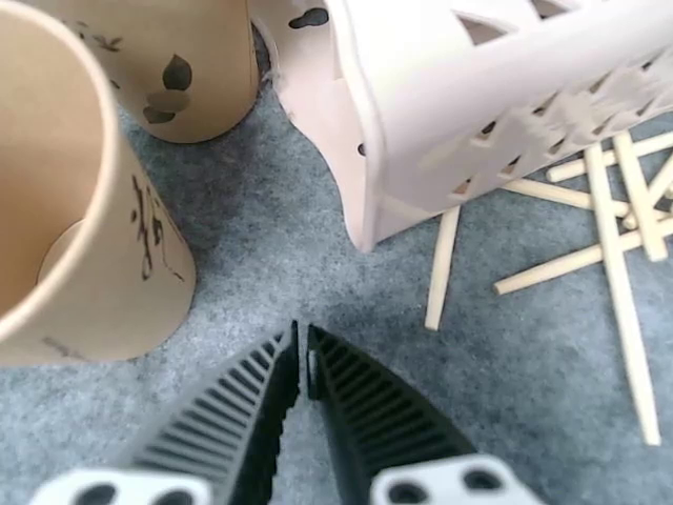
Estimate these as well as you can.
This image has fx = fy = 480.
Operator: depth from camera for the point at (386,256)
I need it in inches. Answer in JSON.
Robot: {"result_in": 6.7}
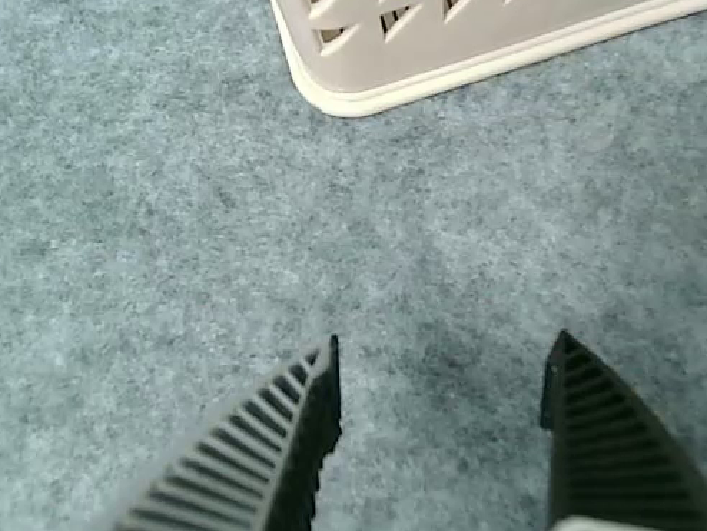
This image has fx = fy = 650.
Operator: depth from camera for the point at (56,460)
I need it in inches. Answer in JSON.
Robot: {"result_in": 6.1}
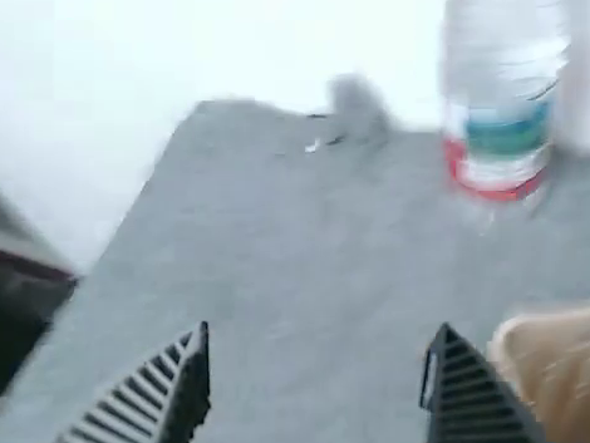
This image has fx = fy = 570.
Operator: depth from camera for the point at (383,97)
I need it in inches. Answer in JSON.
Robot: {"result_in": 17.7}
